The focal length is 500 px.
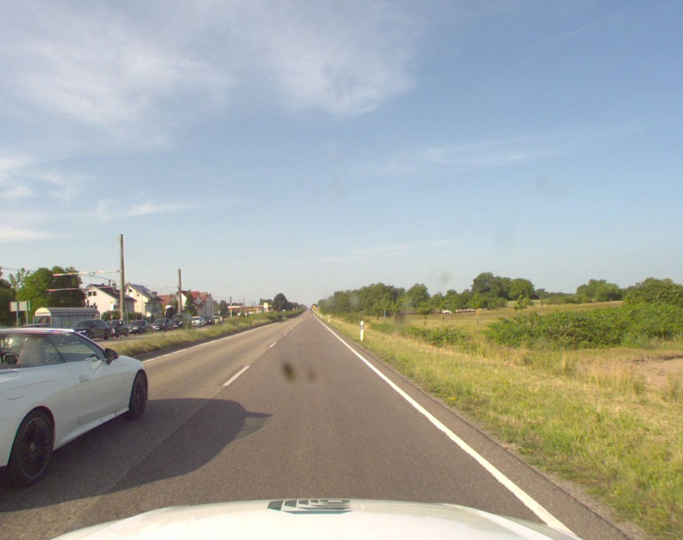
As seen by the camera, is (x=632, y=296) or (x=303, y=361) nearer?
(x=303, y=361)

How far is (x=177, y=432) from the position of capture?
6496mm

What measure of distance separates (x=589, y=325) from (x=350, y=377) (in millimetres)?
17285

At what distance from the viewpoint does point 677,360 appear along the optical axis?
23.8 metres

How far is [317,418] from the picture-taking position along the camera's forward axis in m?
7.40

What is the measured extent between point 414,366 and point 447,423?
7.80 metres

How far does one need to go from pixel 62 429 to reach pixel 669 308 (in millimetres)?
40854

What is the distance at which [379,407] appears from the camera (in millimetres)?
8408

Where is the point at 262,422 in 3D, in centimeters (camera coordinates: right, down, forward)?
(-117, 220, 715)

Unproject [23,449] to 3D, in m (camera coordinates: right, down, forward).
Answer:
(-2.83, 1.57, 4.16)

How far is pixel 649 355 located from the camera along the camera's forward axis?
77.5ft

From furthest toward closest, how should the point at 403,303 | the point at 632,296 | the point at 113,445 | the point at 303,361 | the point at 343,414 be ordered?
the point at 403,303 → the point at 632,296 → the point at 303,361 → the point at 343,414 → the point at 113,445

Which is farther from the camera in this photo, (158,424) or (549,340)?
(549,340)

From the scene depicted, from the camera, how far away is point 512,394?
9549 mm

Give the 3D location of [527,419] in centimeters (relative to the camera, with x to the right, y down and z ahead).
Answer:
(268, 215, 743)

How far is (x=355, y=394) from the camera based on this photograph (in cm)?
969

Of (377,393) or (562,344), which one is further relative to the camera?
(562,344)

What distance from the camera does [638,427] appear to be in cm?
674

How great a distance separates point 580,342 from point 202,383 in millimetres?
20696

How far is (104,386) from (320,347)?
60.8 feet

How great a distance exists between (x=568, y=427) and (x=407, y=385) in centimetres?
460

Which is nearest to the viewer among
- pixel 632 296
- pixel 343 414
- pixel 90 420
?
pixel 90 420

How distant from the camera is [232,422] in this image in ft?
23.4
